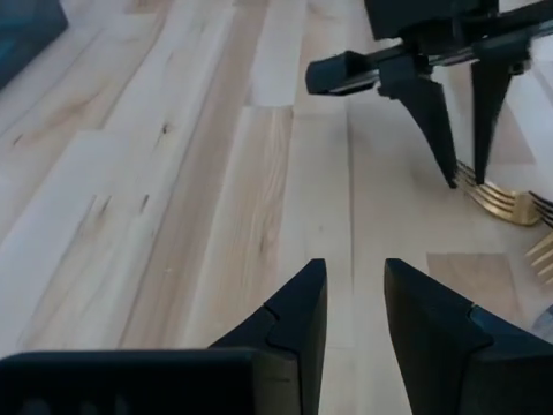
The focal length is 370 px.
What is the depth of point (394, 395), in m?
0.17
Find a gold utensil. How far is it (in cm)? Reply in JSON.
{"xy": [508, 205], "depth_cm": 23.1}
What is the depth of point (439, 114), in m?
0.23
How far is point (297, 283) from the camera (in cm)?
8.7
